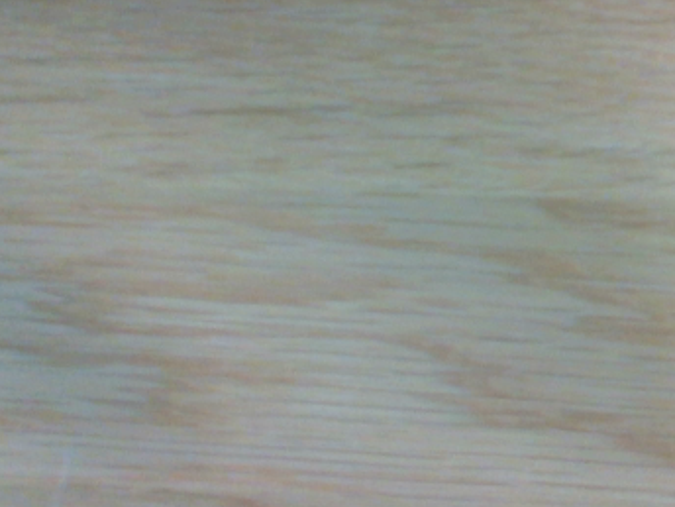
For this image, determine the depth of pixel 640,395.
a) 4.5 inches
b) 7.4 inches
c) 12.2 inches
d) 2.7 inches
c
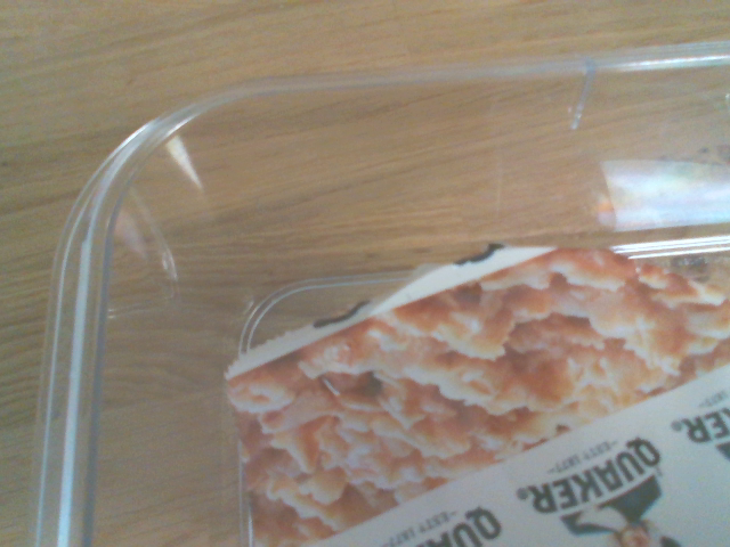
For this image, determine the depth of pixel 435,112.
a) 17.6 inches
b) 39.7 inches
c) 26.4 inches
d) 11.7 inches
d
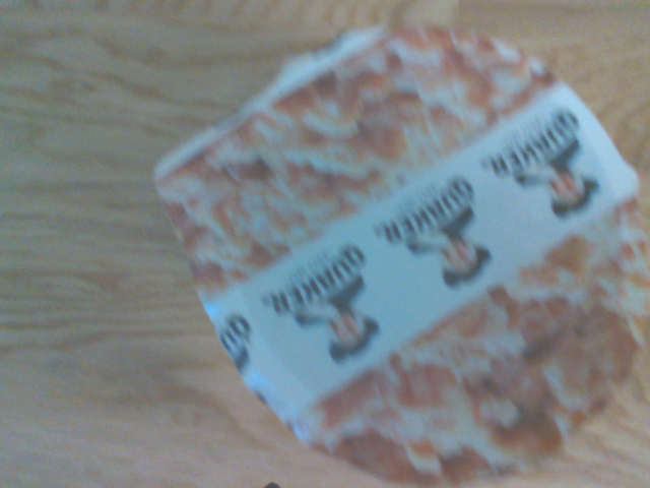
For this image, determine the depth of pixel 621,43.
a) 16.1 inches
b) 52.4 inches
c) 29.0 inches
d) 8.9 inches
d
